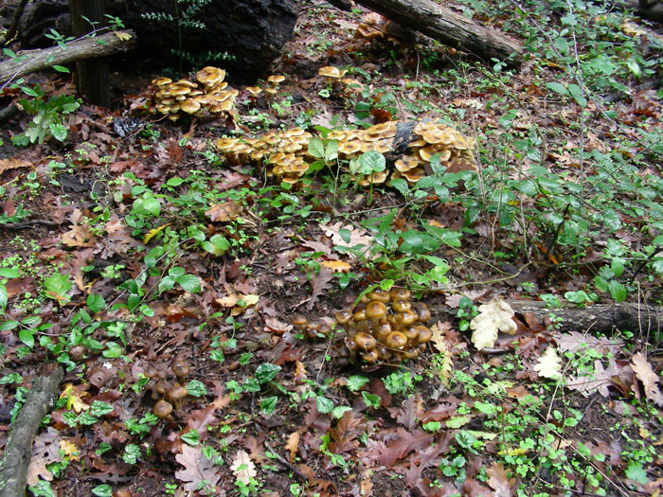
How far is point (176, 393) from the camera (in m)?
1.257
